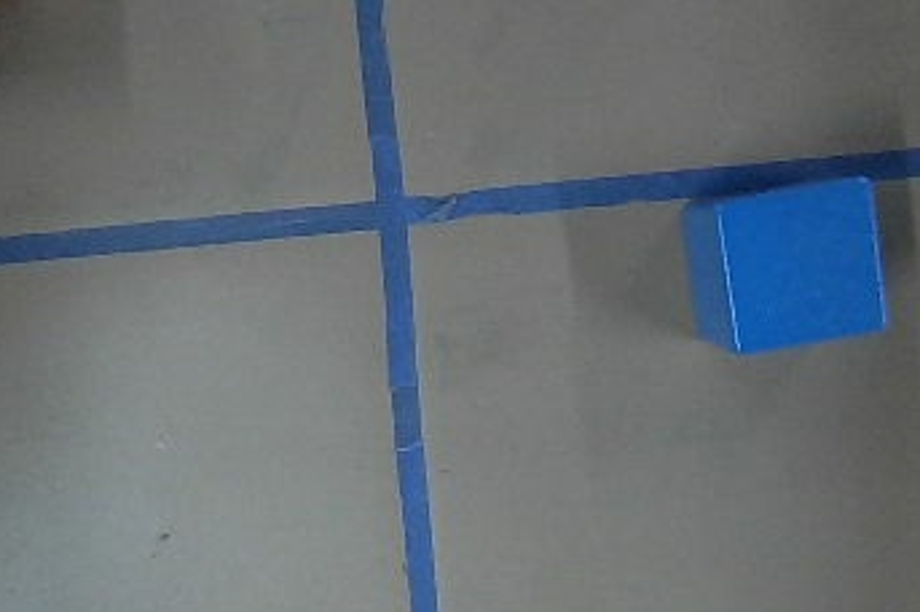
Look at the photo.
[INFO] the blue block located at x=784, y=261 camera distance (millimeters): 391
[INFO] gripper opening for the blue block located at x=784, y=261 (millimeters): 60
